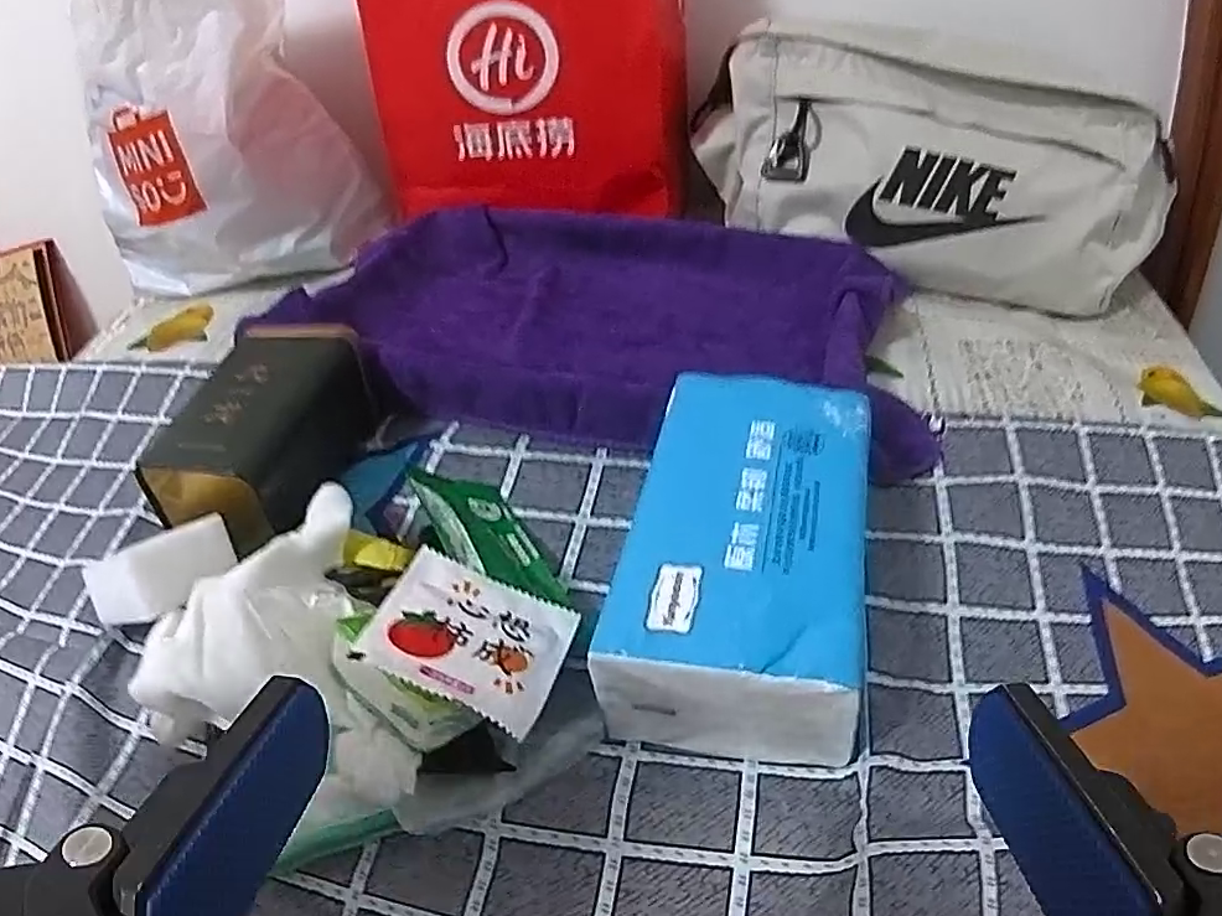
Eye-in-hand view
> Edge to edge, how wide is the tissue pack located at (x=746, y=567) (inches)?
3.4
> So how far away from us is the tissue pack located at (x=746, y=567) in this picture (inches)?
10.0
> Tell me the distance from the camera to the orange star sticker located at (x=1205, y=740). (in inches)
9.4
